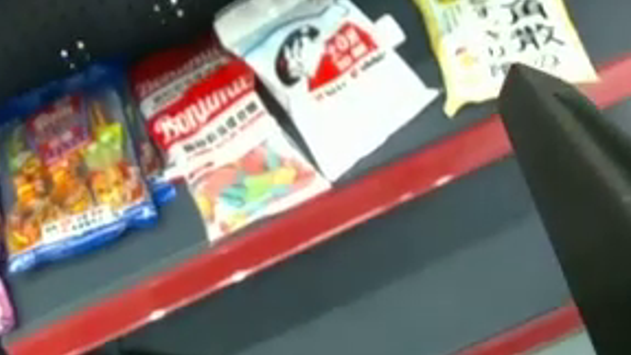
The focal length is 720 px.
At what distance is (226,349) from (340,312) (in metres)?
0.169

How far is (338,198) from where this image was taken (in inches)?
27.78

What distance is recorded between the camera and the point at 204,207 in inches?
27.79

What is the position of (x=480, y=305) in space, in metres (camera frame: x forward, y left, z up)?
(1.035, -0.210, -0.167)

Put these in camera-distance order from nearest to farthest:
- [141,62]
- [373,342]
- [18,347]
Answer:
1. [18,347]
2. [141,62]
3. [373,342]

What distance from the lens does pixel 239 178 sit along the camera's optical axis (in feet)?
2.318

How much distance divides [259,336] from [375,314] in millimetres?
164

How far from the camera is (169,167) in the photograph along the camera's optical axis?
28.81 inches

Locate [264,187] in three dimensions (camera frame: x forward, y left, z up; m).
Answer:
(0.703, 0.051, -0.010)

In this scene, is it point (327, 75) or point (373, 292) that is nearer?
point (327, 75)

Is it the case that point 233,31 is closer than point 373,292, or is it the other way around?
point 233,31

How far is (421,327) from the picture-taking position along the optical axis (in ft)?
3.383

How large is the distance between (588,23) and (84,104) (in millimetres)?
524

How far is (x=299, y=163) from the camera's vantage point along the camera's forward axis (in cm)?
71.0

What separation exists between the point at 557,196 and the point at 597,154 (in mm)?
11

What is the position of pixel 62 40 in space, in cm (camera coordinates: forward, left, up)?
(79.3, 29.1, 15.6)

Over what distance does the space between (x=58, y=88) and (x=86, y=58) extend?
52mm

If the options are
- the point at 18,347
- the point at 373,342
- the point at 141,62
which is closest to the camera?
the point at 18,347

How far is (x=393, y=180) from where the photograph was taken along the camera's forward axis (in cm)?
71.4

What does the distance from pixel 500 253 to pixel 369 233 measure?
0.581 feet

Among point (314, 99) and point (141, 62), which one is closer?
point (314, 99)

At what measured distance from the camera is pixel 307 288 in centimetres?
107.8

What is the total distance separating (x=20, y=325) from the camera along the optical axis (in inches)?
26.83
